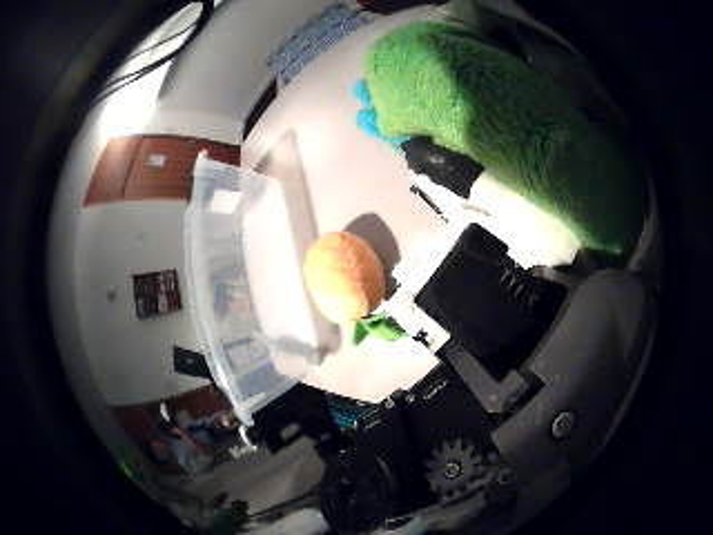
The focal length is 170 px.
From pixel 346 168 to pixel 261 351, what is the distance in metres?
0.296

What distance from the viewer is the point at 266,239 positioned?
0.870 feet

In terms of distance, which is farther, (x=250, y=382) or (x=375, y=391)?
(x=375, y=391)

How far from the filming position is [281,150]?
333mm

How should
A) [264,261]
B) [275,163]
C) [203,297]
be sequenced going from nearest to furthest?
[203,297] → [264,261] → [275,163]

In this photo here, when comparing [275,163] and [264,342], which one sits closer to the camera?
[264,342]

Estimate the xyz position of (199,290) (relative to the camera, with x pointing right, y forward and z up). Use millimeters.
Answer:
(-187, 157, -34)

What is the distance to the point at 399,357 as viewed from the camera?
0.210 m

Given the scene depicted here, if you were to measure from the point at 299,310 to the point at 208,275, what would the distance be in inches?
6.34

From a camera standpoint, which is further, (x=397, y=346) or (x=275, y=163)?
(x=275, y=163)

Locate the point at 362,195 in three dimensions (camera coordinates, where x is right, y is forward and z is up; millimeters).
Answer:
(13, 224, 95)

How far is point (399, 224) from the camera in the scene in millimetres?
198

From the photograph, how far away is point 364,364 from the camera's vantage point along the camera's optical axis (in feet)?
0.803

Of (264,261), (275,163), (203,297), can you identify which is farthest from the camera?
(275,163)

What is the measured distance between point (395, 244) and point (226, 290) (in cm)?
22.8

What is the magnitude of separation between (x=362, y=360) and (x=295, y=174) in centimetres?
36.4

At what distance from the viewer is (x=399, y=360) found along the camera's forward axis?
20.9 centimetres

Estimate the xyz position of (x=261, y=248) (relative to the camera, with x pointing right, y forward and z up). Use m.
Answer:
(-0.149, 0.253, 0.024)

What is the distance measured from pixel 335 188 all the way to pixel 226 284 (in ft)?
0.694

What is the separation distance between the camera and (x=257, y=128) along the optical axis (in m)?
0.425

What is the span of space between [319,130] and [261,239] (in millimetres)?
229

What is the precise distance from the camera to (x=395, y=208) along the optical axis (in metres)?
0.199

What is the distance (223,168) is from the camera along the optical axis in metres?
0.214
